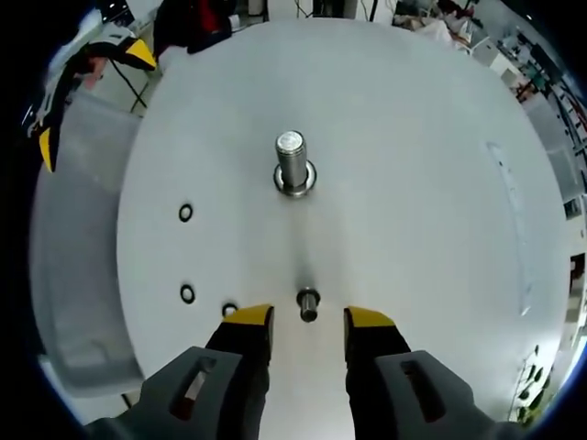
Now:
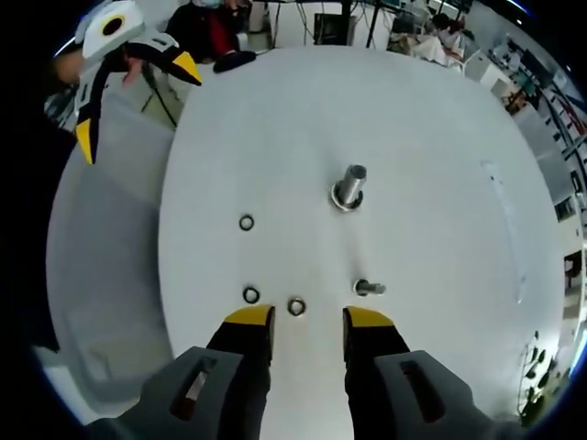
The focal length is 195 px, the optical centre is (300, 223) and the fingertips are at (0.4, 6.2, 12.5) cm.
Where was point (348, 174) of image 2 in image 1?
[278, 151]
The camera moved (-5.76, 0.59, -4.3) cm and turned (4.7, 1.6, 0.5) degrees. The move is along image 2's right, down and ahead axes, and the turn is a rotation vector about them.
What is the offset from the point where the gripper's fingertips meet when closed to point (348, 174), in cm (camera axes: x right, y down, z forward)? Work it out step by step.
Same point in image 1: (278, 151)
Lens distortion: small
With the camera's turn undone = (278, 151) rotated by (-4.7, -1.6, -0.5) degrees = (273, 169)
Shift in x = 273 - 348 = -75 px
Pixels from centre = 273 - 300 = -27 px
Depth = (focal length · move right - pixels from centre · move ahead) / shift = (195 · (-5.76) - (-27) · (-4.3)) / (-75) = (-1123.2 - 116.1) / (-75) = -1239.3 / (-75) = 16.5 cm
Right of the camera ≈ 4.2 cm
Down from the camera ≈ -4.4 cm
From the fingertips = (right, down, depth) - fingertips = (4.2, -4.4, 16.5) - (0.4, 6.2, 12.5) = (3.8, -10.6, 4.0) cm
If I closed now, would that point be between the fingertips? no
